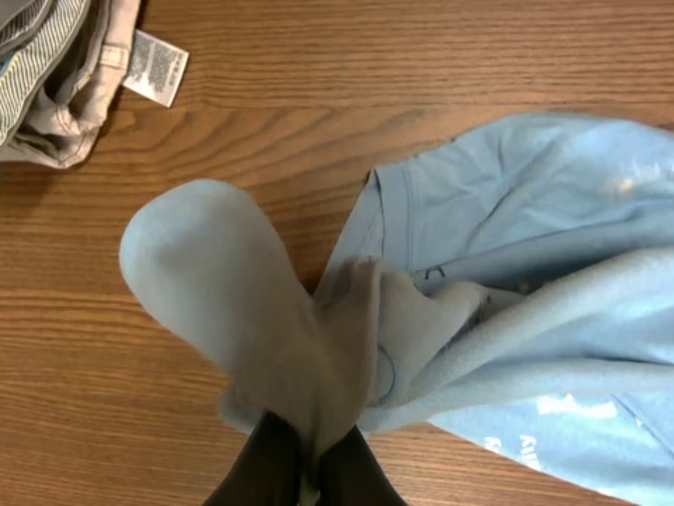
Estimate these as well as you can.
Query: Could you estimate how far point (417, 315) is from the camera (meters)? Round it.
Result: 0.27
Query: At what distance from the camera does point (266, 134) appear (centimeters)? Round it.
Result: 29
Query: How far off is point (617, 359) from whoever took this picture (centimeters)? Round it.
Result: 28
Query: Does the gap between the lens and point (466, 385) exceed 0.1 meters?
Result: yes
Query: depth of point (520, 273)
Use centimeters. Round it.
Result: 28
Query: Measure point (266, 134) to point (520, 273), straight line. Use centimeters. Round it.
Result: 18
